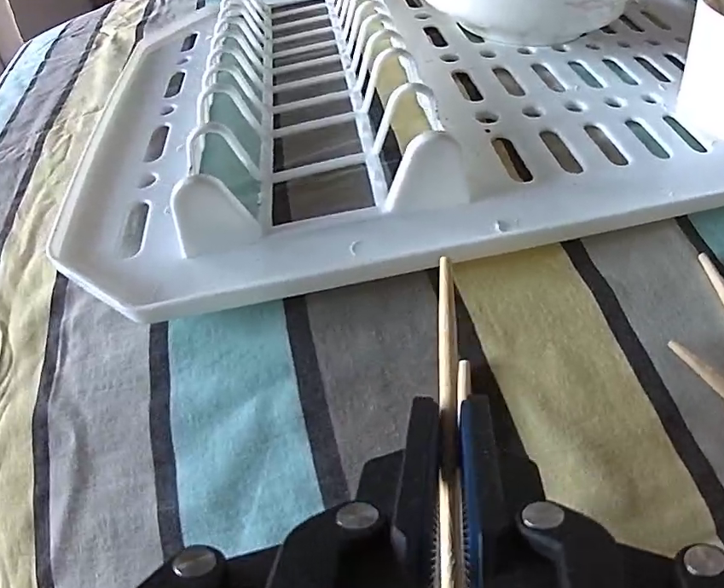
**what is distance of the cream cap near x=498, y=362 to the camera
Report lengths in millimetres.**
not in frame

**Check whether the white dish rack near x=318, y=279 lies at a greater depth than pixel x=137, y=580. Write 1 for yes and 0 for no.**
1

